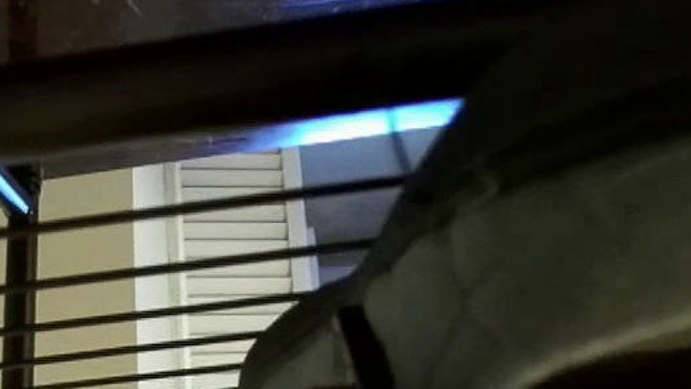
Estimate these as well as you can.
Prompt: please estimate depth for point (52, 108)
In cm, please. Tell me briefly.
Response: Estimated at 13.4 centimetres.

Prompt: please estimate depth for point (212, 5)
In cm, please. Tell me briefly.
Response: Estimated at 36.7 centimetres.

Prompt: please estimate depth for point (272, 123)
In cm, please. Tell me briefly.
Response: Estimated at 13.9 centimetres.

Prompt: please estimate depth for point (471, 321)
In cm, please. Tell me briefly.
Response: Estimated at 10.5 centimetres.

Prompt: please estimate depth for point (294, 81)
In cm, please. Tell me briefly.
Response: Estimated at 13.5 centimetres.

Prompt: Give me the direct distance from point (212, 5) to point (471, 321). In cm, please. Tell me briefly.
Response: About 28.3 centimetres, straight-line.

